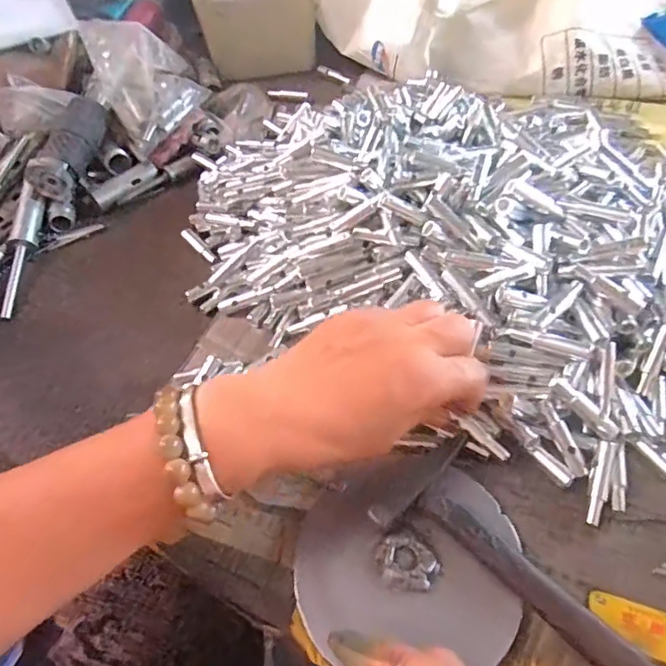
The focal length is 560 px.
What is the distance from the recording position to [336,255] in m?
0.420

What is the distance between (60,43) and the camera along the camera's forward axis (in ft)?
1.979

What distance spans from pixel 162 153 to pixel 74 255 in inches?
5.41

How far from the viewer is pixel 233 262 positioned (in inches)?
18.28

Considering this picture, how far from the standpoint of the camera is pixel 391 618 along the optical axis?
0.993 feet

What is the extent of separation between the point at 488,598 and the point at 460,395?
0.108 m

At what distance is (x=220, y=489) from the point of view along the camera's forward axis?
27.9 cm

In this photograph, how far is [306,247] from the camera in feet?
1.399

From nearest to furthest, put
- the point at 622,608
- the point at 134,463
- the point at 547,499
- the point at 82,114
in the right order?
the point at 134,463 → the point at 622,608 → the point at 547,499 → the point at 82,114

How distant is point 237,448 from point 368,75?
1.766 feet

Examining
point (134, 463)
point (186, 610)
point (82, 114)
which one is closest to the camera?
point (134, 463)

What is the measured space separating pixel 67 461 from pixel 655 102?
63.3 centimetres

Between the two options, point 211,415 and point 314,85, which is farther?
point 314,85

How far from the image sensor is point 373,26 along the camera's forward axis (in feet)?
2.035

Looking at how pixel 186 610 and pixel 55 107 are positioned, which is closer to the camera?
pixel 186 610

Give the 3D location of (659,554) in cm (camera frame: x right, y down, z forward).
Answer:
(18.7, 12.7, 31.9)

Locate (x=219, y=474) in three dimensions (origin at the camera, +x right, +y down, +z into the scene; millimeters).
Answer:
(-55, 69, 275)

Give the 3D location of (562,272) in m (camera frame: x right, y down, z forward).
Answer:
(0.162, -0.043, 0.387)

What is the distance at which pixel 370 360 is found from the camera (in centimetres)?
31.1

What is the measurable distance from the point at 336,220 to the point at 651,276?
0.230m

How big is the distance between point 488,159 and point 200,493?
1.040 ft

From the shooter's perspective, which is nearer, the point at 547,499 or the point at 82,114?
the point at 547,499

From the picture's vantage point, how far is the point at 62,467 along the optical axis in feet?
0.912
